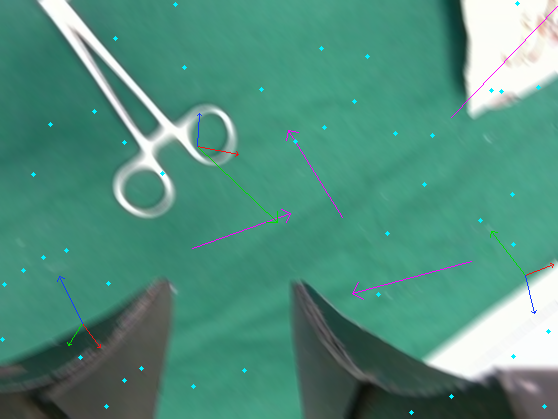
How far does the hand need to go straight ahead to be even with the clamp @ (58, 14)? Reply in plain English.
Counting only the direction the gripper points, the clamp @ (58, 14) is ahead of the jaw tips by 10.7cm.
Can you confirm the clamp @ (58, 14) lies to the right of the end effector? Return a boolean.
False
